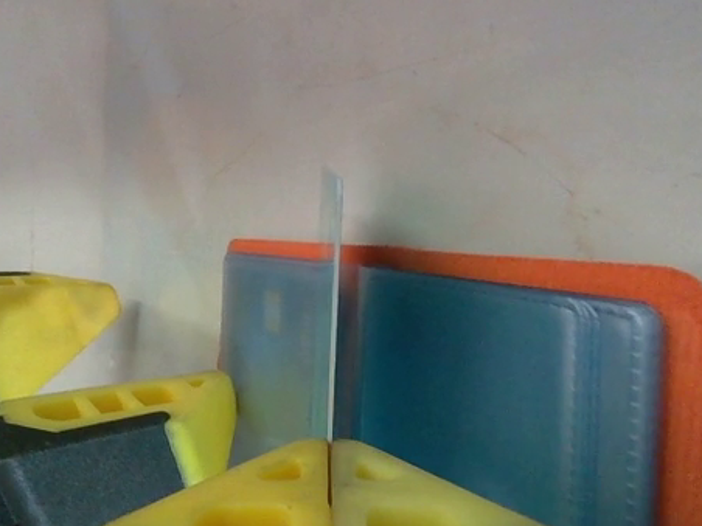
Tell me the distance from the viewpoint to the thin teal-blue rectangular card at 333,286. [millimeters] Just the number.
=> 142
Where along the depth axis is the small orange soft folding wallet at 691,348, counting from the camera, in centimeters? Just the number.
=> 8.6
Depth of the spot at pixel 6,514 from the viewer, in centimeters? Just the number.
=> 12.3
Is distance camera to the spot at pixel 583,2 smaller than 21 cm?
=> Yes.
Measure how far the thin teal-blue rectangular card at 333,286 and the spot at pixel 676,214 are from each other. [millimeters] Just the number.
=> 73
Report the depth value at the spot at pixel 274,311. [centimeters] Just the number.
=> 16.4
